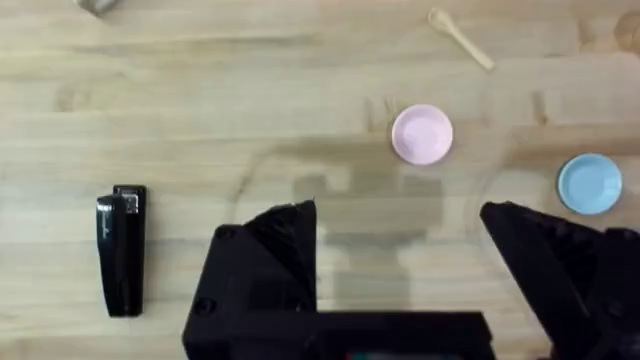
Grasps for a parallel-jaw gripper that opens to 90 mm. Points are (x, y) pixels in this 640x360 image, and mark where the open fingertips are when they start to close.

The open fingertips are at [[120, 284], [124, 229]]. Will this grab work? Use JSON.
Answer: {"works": false, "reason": "too_narrow"}

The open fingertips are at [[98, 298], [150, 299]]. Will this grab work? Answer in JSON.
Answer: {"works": false, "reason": "off_balance"}

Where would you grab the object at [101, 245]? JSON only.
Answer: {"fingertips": [[96, 252], [144, 240]]}

